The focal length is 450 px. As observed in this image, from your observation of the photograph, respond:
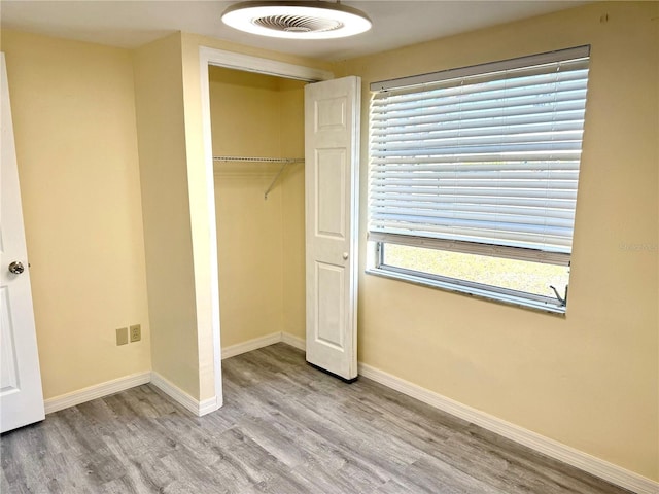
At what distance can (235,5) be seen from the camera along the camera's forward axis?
6.12ft

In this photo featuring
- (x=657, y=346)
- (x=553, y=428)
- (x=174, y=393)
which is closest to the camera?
(x=657, y=346)

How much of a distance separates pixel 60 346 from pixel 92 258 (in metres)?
0.56

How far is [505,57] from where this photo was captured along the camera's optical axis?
232 centimetres

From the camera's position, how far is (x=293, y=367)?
344cm

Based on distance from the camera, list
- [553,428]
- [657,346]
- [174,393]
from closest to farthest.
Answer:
1. [657,346]
2. [553,428]
3. [174,393]

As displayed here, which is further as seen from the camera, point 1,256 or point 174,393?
point 174,393

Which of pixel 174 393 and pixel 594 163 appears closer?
pixel 594 163

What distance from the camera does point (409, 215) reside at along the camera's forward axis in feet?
9.29

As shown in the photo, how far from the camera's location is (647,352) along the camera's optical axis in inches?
79.3

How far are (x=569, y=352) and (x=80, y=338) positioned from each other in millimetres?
2827

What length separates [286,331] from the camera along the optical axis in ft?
12.9

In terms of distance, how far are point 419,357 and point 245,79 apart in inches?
93.4

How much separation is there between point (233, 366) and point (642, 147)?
9.49ft

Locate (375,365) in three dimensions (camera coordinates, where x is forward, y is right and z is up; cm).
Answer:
(320, 32, -84)

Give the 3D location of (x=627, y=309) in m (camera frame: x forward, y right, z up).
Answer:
(2.05, 1.35, -0.28)

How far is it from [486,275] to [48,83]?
8.92 feet

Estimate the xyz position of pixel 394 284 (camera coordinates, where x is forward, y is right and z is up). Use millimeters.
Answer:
(2963, 427, -246)

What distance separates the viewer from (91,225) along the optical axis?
9.21 feet

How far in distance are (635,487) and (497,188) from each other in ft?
5.12

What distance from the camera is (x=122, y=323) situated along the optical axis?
119 inches

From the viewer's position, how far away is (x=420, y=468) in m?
2.28
